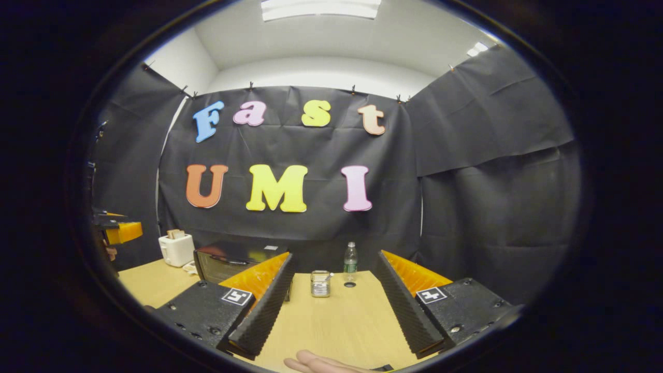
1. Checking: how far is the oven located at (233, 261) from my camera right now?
44.1cm
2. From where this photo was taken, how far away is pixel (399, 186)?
99.5cm
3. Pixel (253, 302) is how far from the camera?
6.2cm
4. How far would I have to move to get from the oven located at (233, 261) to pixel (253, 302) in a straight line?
52.3cm
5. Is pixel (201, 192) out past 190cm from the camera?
no
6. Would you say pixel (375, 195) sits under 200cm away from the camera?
yes
